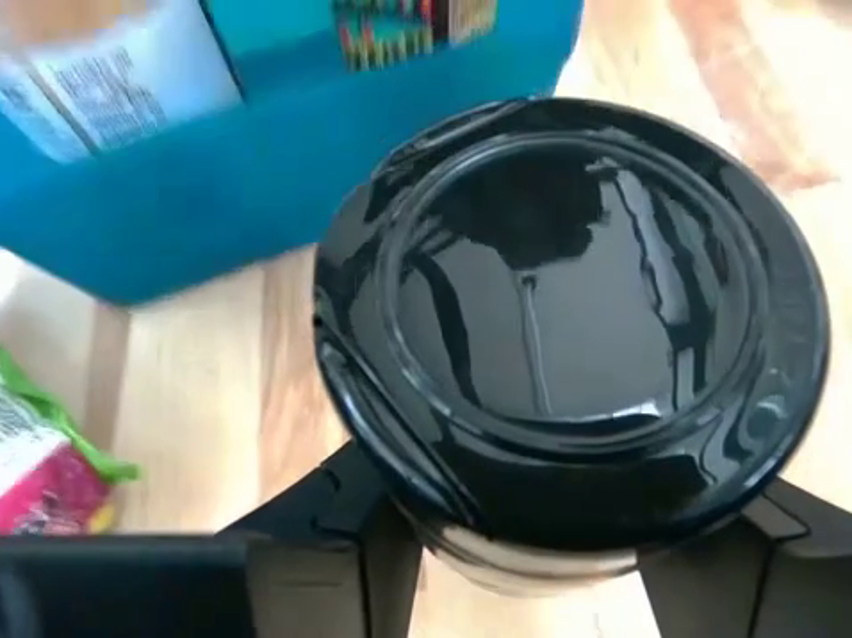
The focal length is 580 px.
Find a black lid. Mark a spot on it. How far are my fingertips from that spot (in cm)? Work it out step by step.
Where the fingertips would meet: pixel (527, 422), depth ≈ 10.9 cm
Black lid: pixel (569, 339), depth ≈ 5.8 cm
Ahead = object depth - fingertip depth = 5.8 - 10.9 = -5.1 cm
Right of the fingertips ≈ -0.1 cm
Down from the fingertips ≈ -1.7 cm
Straight-line distance = sqrt(ahead^2 + right^2 + down^2) = sqrt((-5.1)^2 + (-0.1)^2 + (-1.7)^2) = 5.4 cm
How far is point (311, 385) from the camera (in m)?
0.180
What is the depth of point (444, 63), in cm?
15.7
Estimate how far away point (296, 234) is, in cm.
19.5
